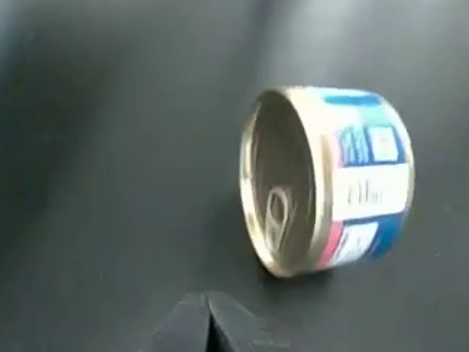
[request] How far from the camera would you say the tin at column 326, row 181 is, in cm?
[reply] 17.9 cm.
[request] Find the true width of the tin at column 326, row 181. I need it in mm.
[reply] 85 mm.
